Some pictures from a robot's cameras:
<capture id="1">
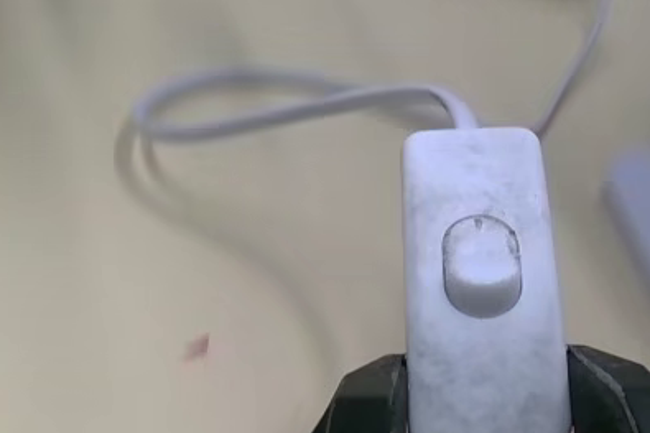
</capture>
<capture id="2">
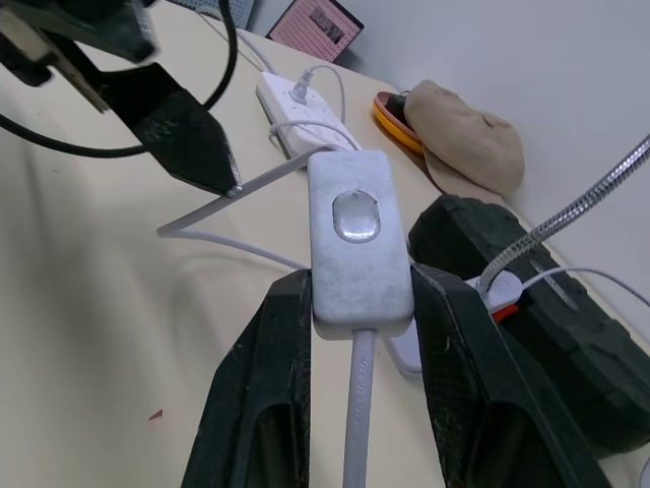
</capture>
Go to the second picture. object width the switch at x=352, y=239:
1.2 centimetres
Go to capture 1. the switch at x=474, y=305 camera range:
9.3 centimetres
